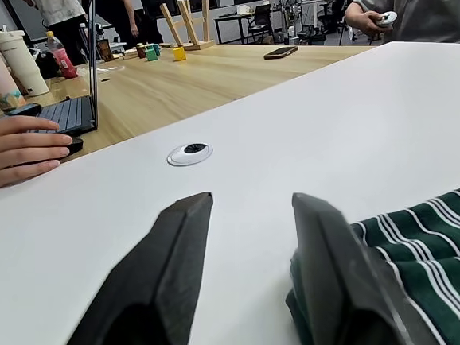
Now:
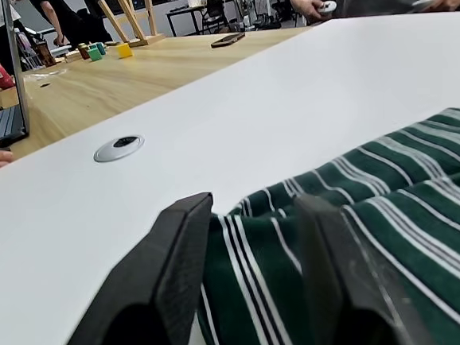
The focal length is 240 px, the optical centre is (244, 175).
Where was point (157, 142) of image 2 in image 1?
[224, 152]
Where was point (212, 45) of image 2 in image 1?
[265, 57]
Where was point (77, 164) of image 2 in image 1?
[150, 165]
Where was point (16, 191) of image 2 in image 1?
[95, 183]
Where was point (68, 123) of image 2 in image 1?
[133, 121]
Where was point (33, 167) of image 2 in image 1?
[109, 162]
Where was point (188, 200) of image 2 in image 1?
on the gripper
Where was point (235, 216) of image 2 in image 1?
hidden
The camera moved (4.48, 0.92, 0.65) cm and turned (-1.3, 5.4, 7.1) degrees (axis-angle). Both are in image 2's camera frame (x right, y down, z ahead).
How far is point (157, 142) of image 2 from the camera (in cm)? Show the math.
In image 1: (224, 152)
Lens distortion: small
With the camera's turn undone = (224, 152) rotated by (1.3, -5.4, -7.1) degrees = (198, 150)
Disparity in x = 198 - 157 = 41 px
Pixels from centre = 198 - 244 = -46 px
Depth = (focal length * move right - pixels from centre * move ahead) / disparity = (240 * 4.48 - (-46) * 0.65) / 41 = (1075.2 - (-29.9)) / 41 = 1105.1 / 41 = 27.0 cm
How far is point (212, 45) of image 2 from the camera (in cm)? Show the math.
In image 1: (265, 57)
Lens distortion: small
With the camera's turn undone = (265, 57) rotated by (1.3, -5.4, -7.1) degrees = (227, 50)
Disparity in x = 227 - 212 = 15 px
Pixels from centre = 227 - 244 = -17 px
Depth = (focal length * move right - pixels from centre * move ahead) / disparity = (240 * 4.48 - (-17) * 0.65) / 15 = (1075.2 - (-11.05)) / 15 = 1086.25 / 15 = 72.4 cm
